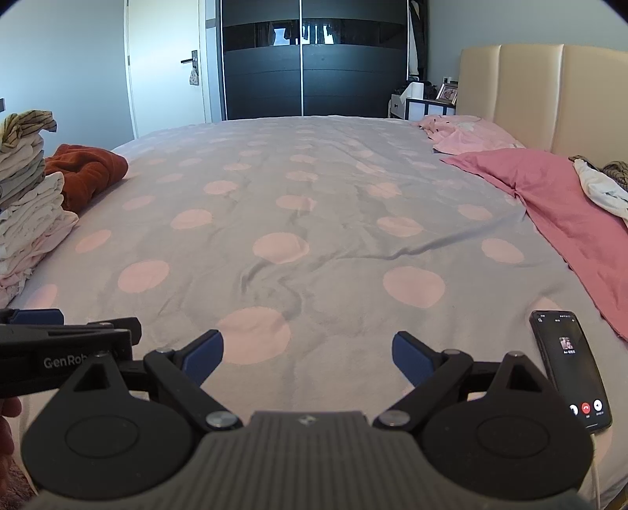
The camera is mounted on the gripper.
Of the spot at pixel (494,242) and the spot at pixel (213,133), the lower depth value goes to the spot at pixel (494,242).
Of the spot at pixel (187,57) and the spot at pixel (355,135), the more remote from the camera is the spot at pixel (187,57).
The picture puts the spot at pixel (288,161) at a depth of 708 mm.
